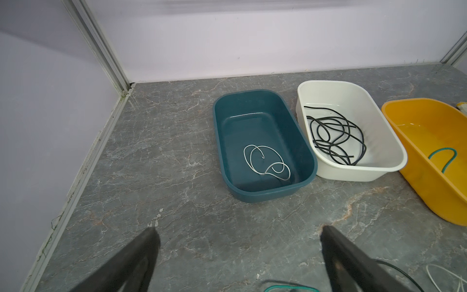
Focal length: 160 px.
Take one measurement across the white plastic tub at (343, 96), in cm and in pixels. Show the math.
Real size ≈ 24.5 cm
Opposite edges: (332, 80), (367, 181)
Size in the image = √((367 - 332)² + (181 - 80)²) = 107 px
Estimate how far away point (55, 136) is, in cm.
34.4
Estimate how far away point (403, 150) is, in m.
0.286
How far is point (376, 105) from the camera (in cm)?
35.7
